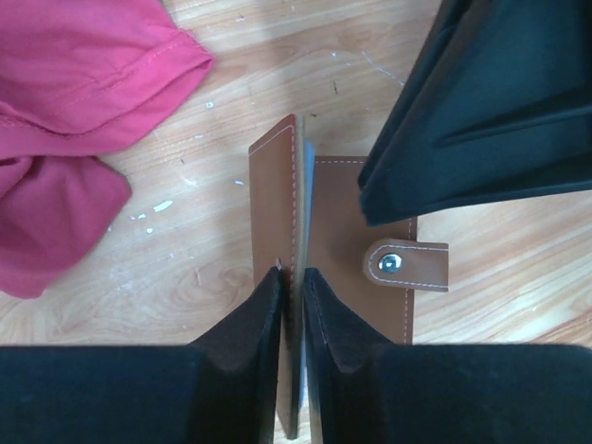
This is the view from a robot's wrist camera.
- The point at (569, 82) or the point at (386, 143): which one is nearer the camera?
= point at (569, 82)
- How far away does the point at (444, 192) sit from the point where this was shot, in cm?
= 13.5
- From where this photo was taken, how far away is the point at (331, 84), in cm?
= 21.2
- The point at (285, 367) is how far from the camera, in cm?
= 12.8
